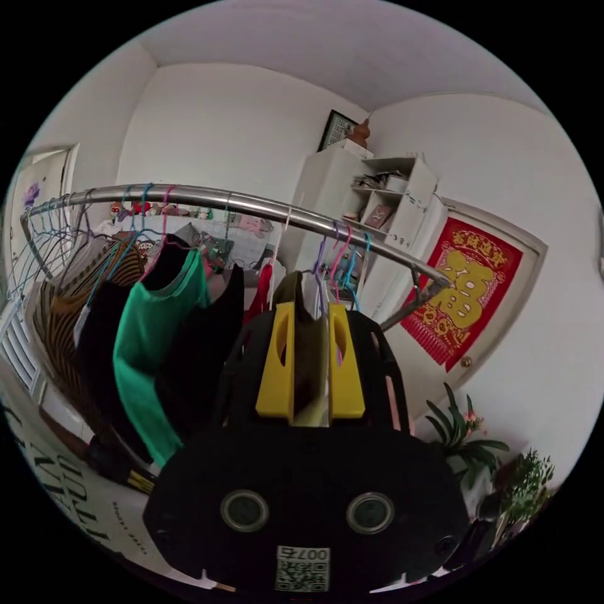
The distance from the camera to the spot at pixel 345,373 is seven centimetres.
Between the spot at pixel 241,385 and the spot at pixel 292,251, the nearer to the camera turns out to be the spot at pixel 241,385.
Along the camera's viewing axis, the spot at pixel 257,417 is six centimetres out.
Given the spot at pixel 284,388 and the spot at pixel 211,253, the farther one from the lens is the spot at pixel 211,253.
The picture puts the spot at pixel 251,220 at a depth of one hundred ninety centimetres.
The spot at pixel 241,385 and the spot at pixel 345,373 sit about four centimetres from each other.
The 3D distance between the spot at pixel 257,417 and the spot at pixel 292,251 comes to two hundred one centimetres.
